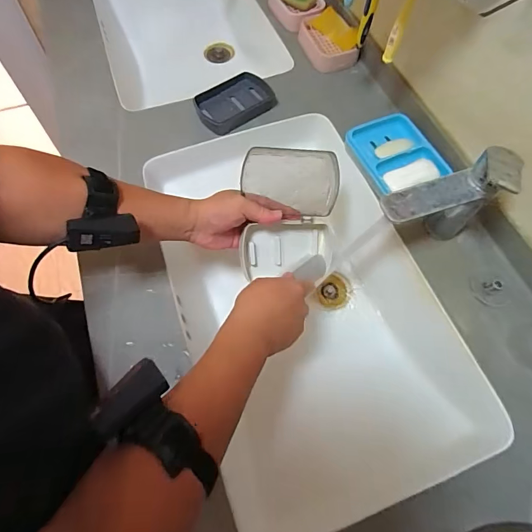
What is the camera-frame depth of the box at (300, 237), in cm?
55.7
